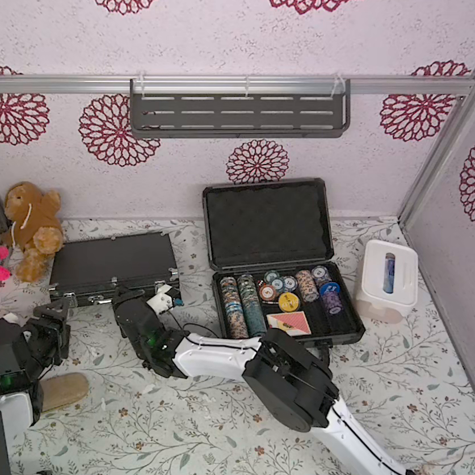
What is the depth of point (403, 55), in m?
0.919
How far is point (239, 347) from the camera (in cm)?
64.9
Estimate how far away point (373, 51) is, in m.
0.913
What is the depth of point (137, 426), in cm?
86.5
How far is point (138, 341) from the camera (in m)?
0.772
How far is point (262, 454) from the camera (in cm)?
83.3
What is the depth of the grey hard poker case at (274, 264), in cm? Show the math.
Physical size: about 33.4 cm
Endpoints: (210, 269), (337, 260)
Size in pixels = sqrt((337 - 210)^2 + (269 - 260)^2) = 127 px
Focal length: about 420 px
Distance = focal length * physical size / size in pixels = 420 * 33.4 / 127 = 110.5 cm
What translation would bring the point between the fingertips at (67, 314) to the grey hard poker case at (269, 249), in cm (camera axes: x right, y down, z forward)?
46.8, -14.5, 18.4
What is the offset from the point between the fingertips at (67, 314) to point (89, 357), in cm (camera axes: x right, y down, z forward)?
3.3, 10.5, 6.3
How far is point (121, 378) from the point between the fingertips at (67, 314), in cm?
18.5
